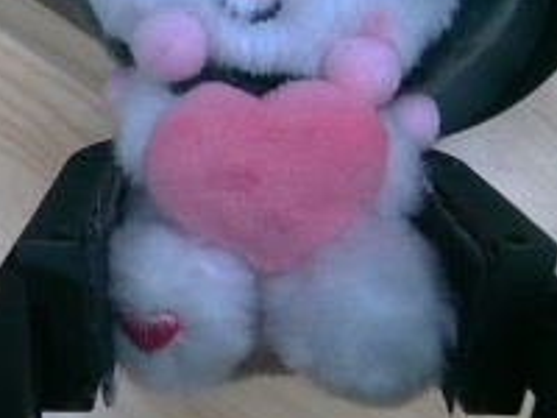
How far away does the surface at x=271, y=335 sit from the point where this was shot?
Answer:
68 millimeters.
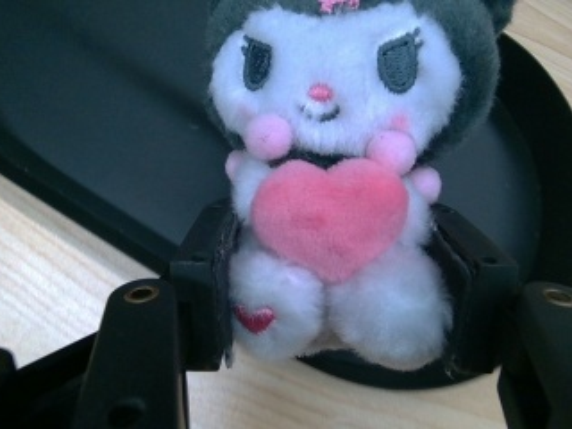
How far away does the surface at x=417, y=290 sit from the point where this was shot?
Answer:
64 millimeters.
